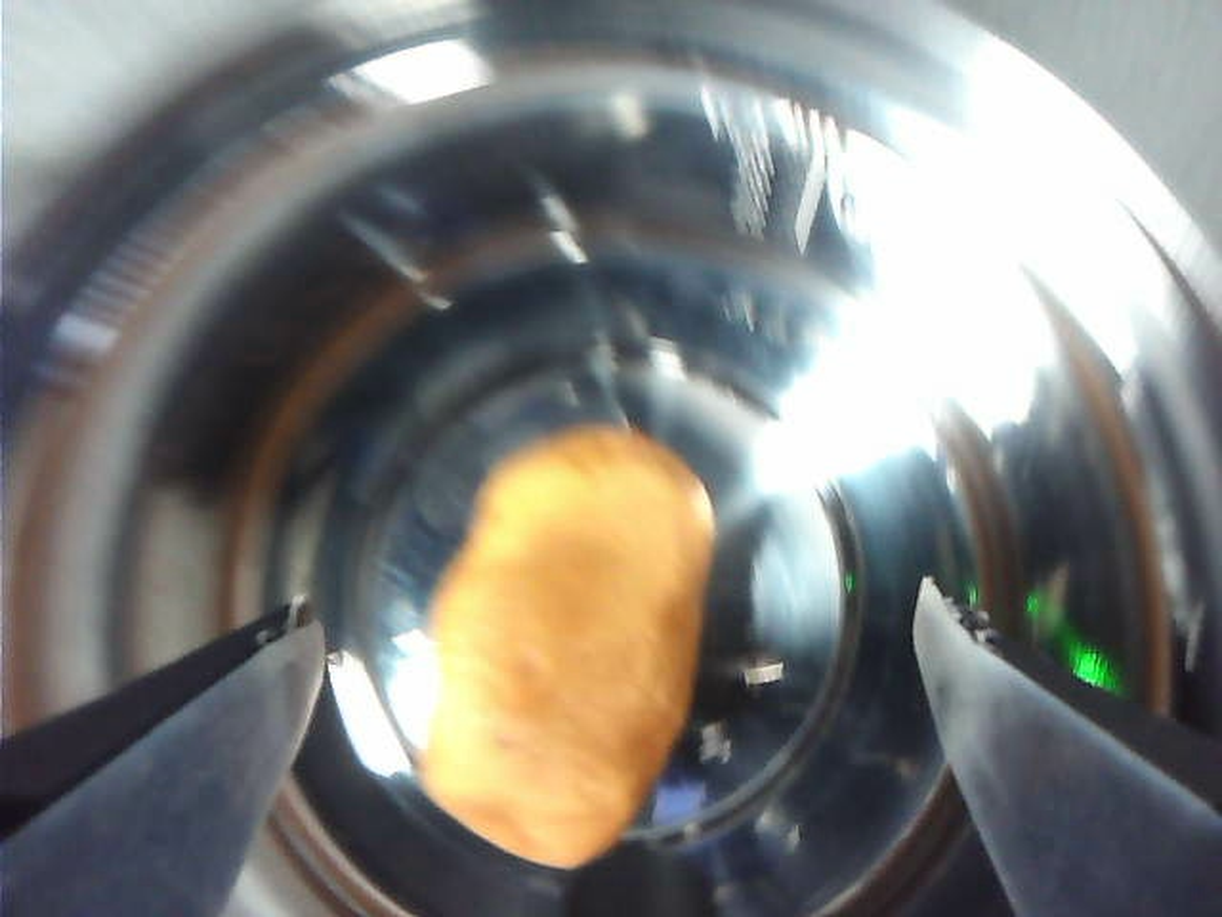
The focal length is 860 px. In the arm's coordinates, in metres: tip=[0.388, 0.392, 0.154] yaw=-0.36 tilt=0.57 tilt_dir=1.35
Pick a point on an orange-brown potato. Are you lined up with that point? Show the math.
Orange-brown potato: pixel (569, 597)
Going straight down, the gripper lands at: (635, 622)
Gap right in the picture ≈ -0.012 m
Gap up in the picture ≈ 0.004 m
Picture right, in the arm's axes = (cos(yaw), sin(yaw)) = (cos(-0.36), sin(-0.36)) = (0.936, -0.352)
Picture up, in the arm's axes = (-sin(yaw), cos(yaw)) = (0.352, 0.936)
Move = gap right × picture right + gap up × picture up = -0.012 × (0.936, -0.352) + 0.004 × (0.352, 0.936) = (-0.010, 0.008) m
Goal = tip + move = (0.388, 0.392) + (-0.010, 0.008) = (0.378, 0.400) m
Length of the move = √((-0.010)² + 0.008²) = 0.013 m
Lined up (within 0.02 m)? 0.013 < 0.02, so yes
